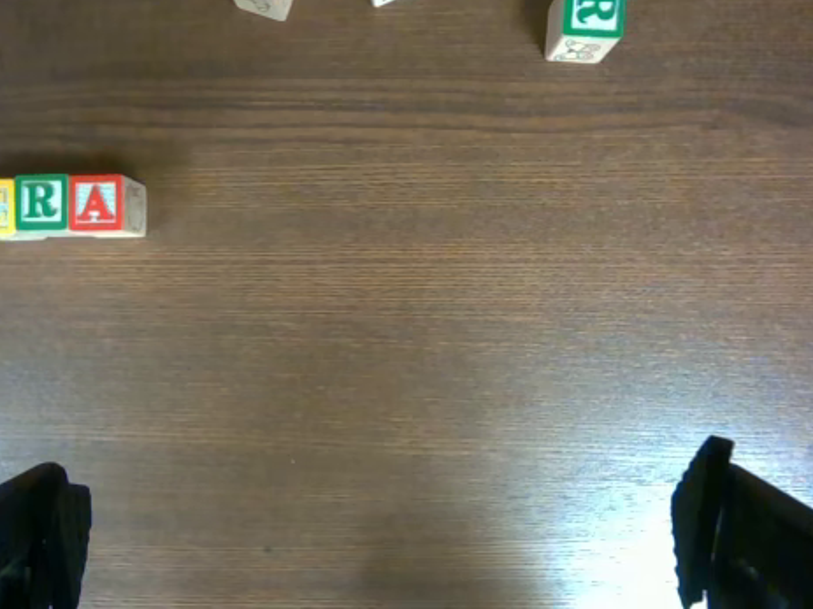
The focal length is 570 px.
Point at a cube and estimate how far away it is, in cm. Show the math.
Pixel: (589, 6)
Endpoints: (549, 16), (624, 22)
Apparent span = √((624 − 549)² + (22 − 16)²) = 75 px
Actual span ≈ 3.7 cm
Distance = focal length × actual span / apparent span = 570 × 3.7 / 75 = 28.1 cm
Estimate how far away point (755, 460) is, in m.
0.306
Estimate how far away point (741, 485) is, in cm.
8.1
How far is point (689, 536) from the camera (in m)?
0.089
